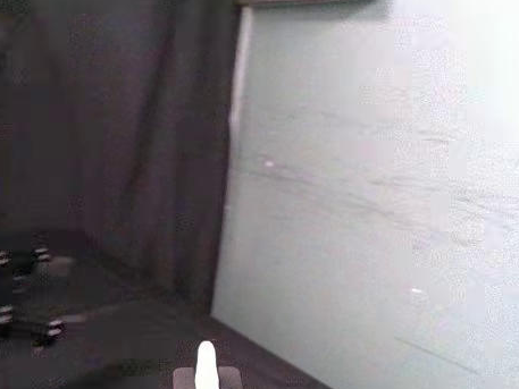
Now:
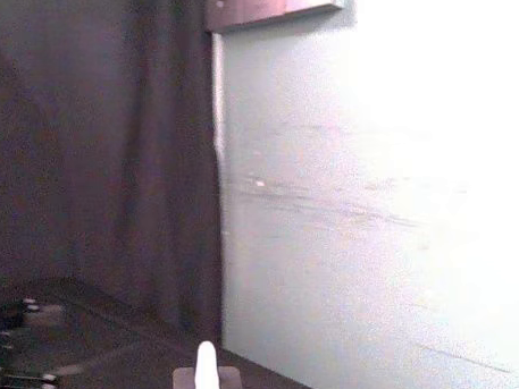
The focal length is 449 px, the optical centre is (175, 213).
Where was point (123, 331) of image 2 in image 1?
[121, 289]
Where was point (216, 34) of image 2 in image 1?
[246, 8]
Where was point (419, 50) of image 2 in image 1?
[446, 53]
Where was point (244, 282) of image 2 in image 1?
[240, 257]
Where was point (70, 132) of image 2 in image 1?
[90, 89]
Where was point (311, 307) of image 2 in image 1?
[301, 289]
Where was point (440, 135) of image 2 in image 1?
[452, 140]
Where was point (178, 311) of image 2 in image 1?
[173, 276]
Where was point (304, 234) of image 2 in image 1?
[305, 218]
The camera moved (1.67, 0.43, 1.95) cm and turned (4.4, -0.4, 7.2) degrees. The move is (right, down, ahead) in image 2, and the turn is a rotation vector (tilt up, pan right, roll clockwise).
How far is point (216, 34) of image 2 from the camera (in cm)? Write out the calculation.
Match in image 1: (246, 8)
Lens distortion: small
Corrected for the turn = (246, 8) rotated by (-4.4, 0.4, -7.2) degrees = (224, 41)
Shift in x = 224 - 216 = 8 px, too small to triangulate
Depth by eye: about 87.5 cm
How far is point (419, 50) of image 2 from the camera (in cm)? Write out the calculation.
Match in image 1: (446, 53)
Lens distortion: small
Corrected for the turn = (446, 53) rotated by (-4.4, 0.4, -7.2) degrees = (423, 58)
Shift in y = 58 - 50 = 8 px, too small to triangulate
Depth by eye: about 63.7 cm
